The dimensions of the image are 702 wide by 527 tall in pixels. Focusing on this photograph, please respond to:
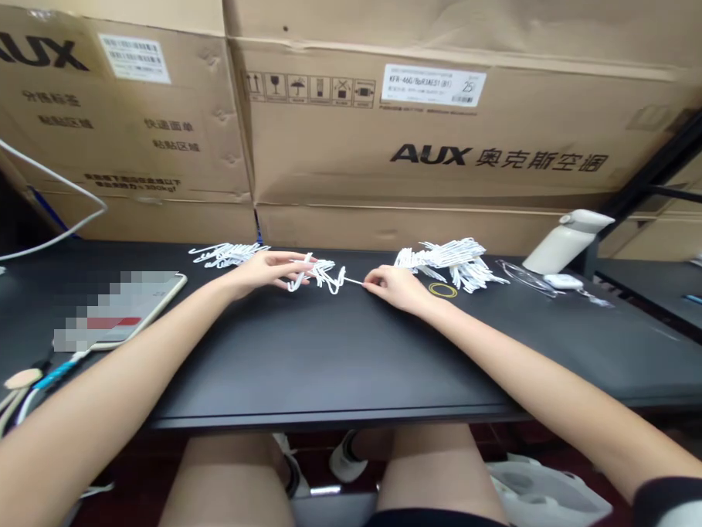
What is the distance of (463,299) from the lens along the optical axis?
1.506ft

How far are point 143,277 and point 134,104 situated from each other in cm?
32.2

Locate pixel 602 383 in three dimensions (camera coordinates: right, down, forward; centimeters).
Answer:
(31.6, 20.1, 31.0)

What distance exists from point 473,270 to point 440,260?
0.259ft

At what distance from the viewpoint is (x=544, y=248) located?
520 millimetres

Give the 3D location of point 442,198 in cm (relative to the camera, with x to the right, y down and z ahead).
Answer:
(17.8, -16.6, 47.6)

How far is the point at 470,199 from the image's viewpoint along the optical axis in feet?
1.585

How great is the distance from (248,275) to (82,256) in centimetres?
38.8

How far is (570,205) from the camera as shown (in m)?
0.510

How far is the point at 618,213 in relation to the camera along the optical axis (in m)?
0.512

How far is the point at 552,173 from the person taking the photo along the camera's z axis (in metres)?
0.452

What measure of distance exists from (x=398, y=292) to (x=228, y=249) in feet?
1.046

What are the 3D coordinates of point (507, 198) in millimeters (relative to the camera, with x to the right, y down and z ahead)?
(308, -170, 486)

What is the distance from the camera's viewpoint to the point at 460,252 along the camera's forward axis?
44.6cm

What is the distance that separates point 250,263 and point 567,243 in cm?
58.7

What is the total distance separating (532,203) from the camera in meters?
0.501

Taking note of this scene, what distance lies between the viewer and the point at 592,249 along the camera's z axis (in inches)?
22.24
